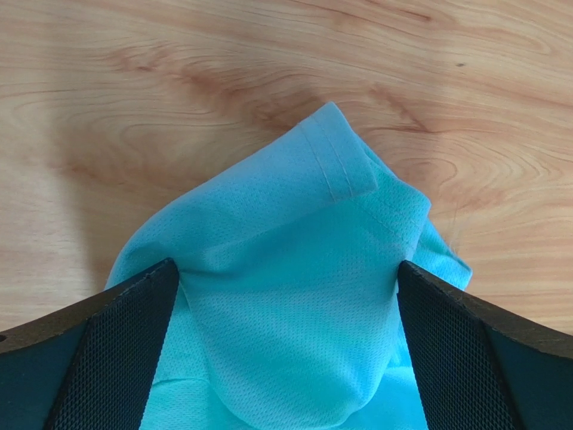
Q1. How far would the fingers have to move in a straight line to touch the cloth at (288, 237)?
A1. 1.6 centimetres

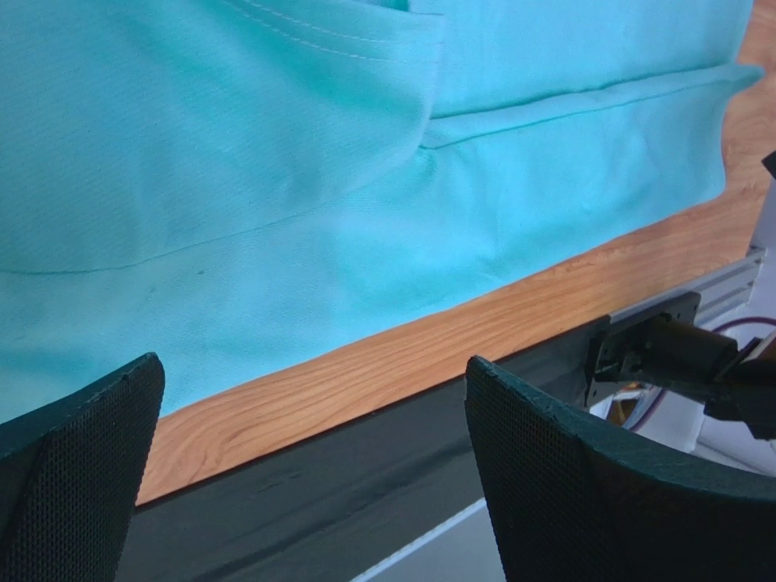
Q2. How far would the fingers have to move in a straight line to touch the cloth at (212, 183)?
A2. 8.4 centimetres

